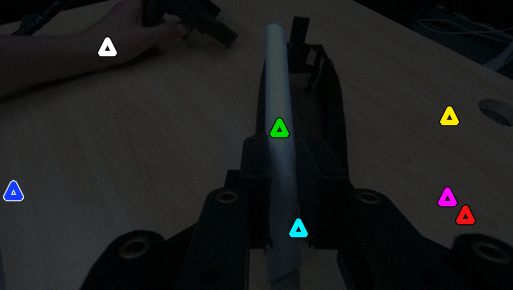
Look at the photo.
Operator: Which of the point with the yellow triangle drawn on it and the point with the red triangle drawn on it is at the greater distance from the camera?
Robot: The point with the yellow triangle drawn on it
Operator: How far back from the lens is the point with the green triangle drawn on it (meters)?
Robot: 0.13 meters
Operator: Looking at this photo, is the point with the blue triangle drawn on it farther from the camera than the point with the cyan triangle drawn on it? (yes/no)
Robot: Yes
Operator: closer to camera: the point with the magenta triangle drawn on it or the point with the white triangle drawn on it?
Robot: The point with the magenta triangle drawn on it
